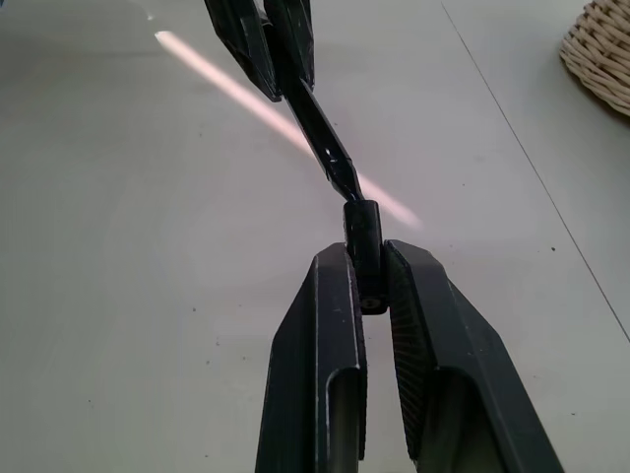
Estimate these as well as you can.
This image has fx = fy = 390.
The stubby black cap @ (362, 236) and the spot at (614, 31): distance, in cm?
About 38.4 cm, straight-line.
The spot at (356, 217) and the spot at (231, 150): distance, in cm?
About 16.2 cm, straight-line.
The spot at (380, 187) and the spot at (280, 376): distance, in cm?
About 21.2 cm, straight-line.
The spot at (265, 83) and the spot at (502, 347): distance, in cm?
About 12.3 cm, straight-line.
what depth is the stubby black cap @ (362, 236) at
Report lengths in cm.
Depth: 10.5 cm.
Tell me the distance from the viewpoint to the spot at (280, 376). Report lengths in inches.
2.4 in or so.
